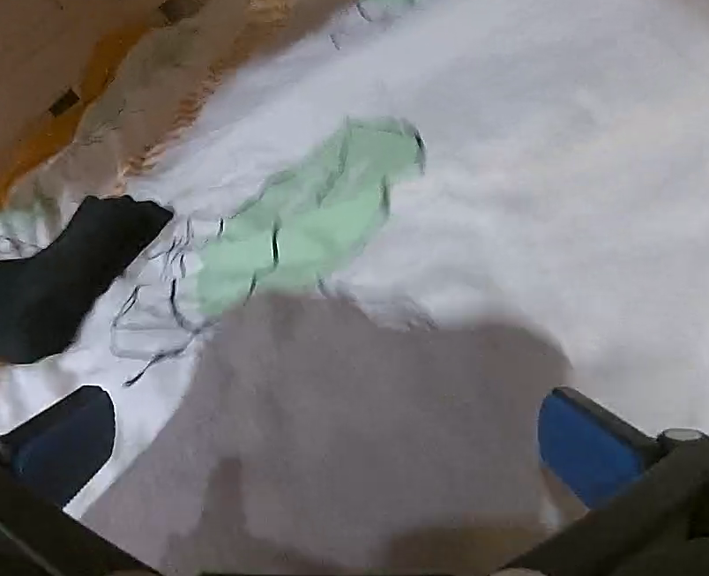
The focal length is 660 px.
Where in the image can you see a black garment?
[66,282]

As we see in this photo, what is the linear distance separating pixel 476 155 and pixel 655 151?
125 millimetres

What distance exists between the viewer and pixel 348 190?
1.573 feet

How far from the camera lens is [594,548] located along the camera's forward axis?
6.6 cm

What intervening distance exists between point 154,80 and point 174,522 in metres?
1.029

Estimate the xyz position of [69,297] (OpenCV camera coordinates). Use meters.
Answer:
(-0.293, 0.013, 0.634)

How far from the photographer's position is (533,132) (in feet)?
1.233

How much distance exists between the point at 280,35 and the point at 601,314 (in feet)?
3.014

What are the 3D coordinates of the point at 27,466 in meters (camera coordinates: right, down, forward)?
(-0.053, 0.030, 0.095)

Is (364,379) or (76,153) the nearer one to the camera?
(364,379)

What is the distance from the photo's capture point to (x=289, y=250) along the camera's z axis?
46.8 centimetres

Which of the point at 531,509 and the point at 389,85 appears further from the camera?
the point at 389,85

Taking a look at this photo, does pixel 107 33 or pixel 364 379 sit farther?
pixel 107 33

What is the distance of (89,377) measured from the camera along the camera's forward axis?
0.503 metres

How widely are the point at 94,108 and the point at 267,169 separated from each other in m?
0.750

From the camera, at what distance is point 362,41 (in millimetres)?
719

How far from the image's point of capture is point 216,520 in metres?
0.273

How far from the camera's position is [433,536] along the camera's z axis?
20.6cm
